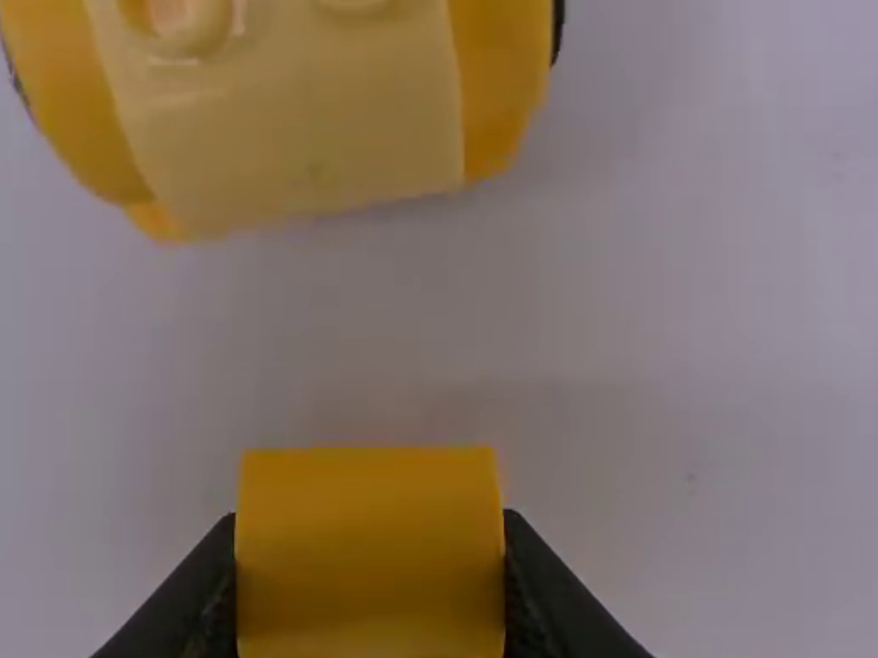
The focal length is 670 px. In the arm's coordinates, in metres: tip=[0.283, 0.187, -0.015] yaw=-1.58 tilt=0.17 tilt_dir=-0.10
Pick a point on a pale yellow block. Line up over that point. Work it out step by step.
Pale yellow block: at (311, 101)
Where the gripper would land: (374, 550)
Gap right in the picture ≈ -0.006 m
Gap up in the picture ≈ 0.061 m
Picture right, in the arm's axes = (cos(yaw), sin(yaw)) = (cos(-1.58), sin(-1.58)) = (-0.009, -1.000)
Picture up, in the arm's axes = (-sin(yaw), cos(yaw)) = (1.000, -0.009)
Move = gap right * picture right + gap up * picture up = -0.006 * (-0.009, -1.000) + 0.061 * (1.000, -0.009) = (0.061, 0.005) m
Target = tip + move = (0.283, 0.187) + (0.061, 0.005) = (0.344, 0.192) m
Length of the move = sqrt(0.061^2 + 0.005^2) = 0.061 m
Lined up before the move (within 0.02 m)? 0.061 >= 0.02, so no
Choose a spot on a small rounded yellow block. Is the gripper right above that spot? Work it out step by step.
Small rounded yellow block: at (239, 57)
Where the gripper would land: (374, 550)
Gap right in the picture ≈ -0.012 m
Gap up in the picture ≈ 0.065 m
Picture right, in the arm's axes = (cos(yaw), sin(yaw)) = (cos(-1.58), sin(-1.58)) = (-0.009, -1.000)
Picture up, in the arm's axes = (-sin(yaw), cos(yaw)) = (1.000, -0.009)
Move = gap right * picture right + gap up * picture up = -0.012 * (-0.009, -1.000) + 0.065 * (1.000, -0.009) = (0.065, 0.011) m
Target = tip + move = (0.283, 0.187) + (0.065, 0.011) = (0.348, 0.198) m
Length of the move = sqrt(0.065^2 + 0.011^2) = 0.066 m
Lined up (within 0.02 m)? 0.066 >= 0.02, so no
